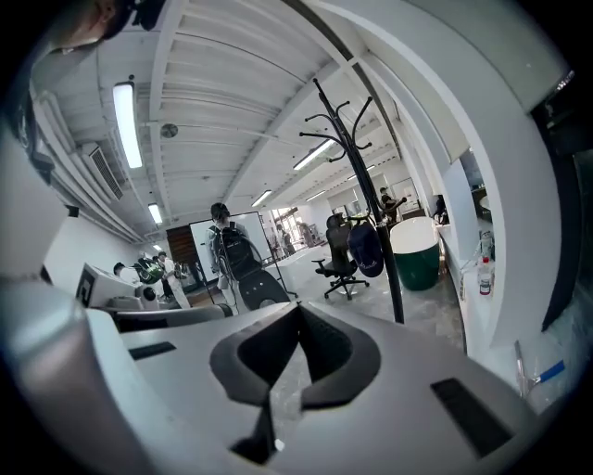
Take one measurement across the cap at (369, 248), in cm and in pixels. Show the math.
Real size ≈ 13.5 cm
Opposite edges: (351, 254), (380, 246)
Apparent size = √((380 − 351)² + (254 − 246)²) = 30 px
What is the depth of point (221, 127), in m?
1.53
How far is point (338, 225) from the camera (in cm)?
175.9
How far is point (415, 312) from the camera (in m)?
1.03
